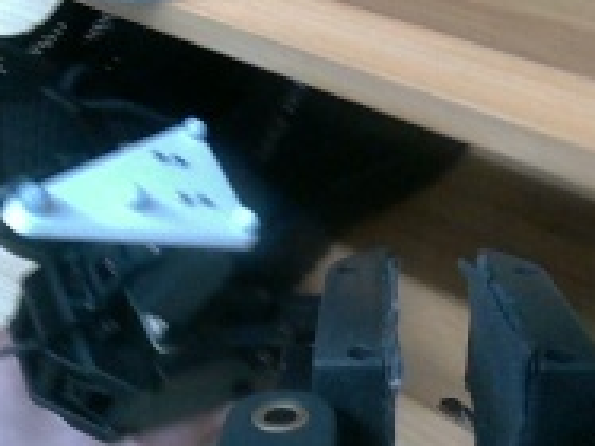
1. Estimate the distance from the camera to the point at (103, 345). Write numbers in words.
Twenty-two centimetres.
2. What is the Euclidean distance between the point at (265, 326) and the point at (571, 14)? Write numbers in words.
Sixteen centimetres.
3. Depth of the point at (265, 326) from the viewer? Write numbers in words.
Twenty-seven centimetres.
